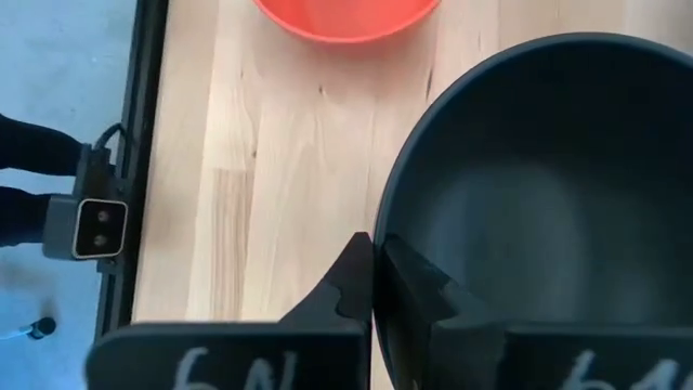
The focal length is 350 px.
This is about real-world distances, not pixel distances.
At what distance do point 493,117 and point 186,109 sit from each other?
258 mm

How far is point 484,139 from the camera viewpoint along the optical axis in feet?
0.447

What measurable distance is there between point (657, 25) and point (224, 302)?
15.82 inches

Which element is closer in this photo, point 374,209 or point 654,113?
point 654,113

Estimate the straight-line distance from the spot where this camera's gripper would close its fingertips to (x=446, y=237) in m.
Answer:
0.045

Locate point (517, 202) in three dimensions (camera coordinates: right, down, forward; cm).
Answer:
(7.1, 0.4, 14.5)

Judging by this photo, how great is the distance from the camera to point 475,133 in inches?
5.25

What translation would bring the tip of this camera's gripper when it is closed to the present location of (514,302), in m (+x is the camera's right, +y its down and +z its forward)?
(0.059, 0.026, 0.033)

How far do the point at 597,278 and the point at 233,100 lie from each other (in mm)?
275

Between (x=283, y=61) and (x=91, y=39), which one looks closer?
(x=283, y=61)

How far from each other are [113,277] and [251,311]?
121 mm

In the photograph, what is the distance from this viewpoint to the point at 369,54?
28.5cm

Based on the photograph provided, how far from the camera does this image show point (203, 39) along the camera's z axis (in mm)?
300

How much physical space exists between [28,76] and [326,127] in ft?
4.749

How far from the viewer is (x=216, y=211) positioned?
29.0 cm

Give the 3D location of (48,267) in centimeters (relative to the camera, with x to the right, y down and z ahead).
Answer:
(-98.3, 24.3, 114.0)

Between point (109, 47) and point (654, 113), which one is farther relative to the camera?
point (109, 47)

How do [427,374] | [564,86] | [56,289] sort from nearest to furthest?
[427,374], [564,86], [56,289]

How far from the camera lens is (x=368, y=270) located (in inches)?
3.12

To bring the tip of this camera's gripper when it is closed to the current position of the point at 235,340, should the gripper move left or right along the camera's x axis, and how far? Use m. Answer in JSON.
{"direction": "left", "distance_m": 0.021}

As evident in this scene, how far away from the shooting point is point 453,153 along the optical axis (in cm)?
13.5

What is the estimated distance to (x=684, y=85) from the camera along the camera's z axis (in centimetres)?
11.4

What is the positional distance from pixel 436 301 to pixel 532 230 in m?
0.100

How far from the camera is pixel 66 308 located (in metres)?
1.126

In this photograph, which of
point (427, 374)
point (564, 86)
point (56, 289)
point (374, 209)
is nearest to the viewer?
point (427, 374)

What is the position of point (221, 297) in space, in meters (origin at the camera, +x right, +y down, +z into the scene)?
(-0.102, 0.085, 0.285)

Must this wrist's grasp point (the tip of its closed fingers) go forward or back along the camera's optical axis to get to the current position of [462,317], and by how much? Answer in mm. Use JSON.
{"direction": "back", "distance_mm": 49}
